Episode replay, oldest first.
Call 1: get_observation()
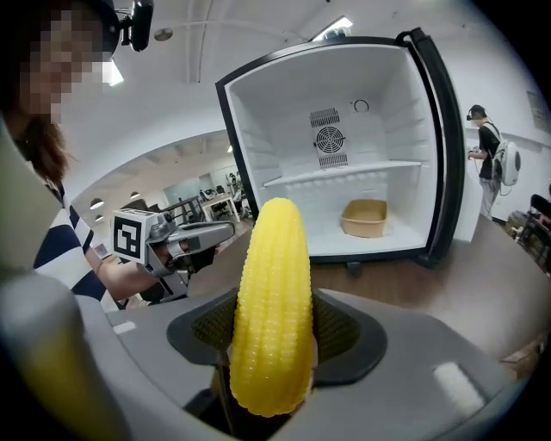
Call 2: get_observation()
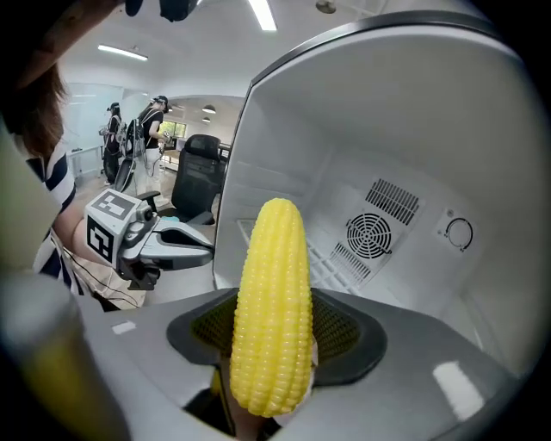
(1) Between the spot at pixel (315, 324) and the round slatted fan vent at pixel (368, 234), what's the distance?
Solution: 20.2 centimeters
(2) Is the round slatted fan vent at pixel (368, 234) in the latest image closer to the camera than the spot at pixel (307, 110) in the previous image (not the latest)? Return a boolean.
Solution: true
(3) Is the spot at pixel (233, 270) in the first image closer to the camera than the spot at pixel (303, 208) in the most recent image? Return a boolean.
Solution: false
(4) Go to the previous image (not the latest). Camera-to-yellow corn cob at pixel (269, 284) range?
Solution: 9.2 centimeters
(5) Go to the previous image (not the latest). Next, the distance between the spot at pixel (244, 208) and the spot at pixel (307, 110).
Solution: 356.9 centimeters
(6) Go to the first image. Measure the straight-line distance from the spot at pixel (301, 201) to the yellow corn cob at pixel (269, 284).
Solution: 42.1 centimeters
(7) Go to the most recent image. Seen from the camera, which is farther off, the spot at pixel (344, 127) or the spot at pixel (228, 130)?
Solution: the spot at pixel (228, 130)
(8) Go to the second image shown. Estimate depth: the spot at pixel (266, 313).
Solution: 7.9 centimeters
